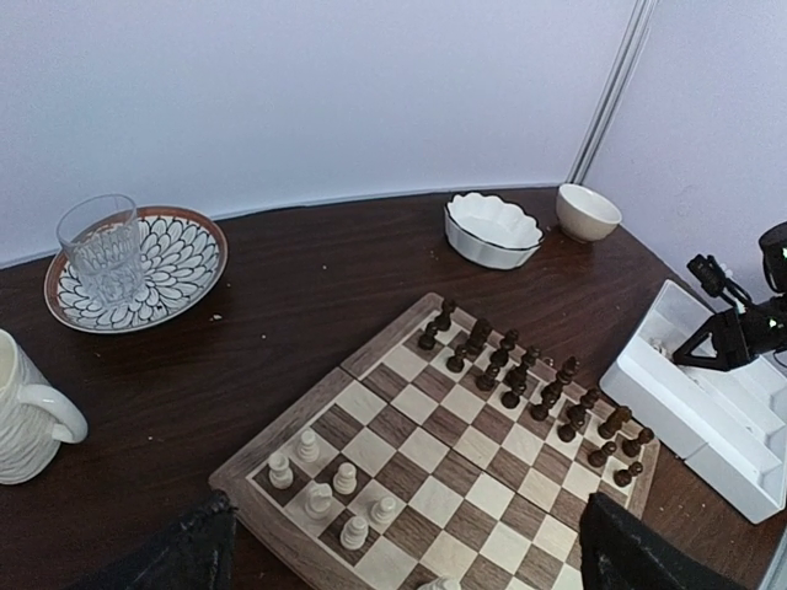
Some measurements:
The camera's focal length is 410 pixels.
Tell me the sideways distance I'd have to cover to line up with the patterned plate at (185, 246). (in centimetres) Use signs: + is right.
-25.7

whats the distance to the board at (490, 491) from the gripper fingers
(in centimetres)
21.7

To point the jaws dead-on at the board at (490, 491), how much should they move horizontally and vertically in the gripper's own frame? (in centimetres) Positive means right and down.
(6.0, 15.4)

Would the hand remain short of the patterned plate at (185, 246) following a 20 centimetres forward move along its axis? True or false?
true

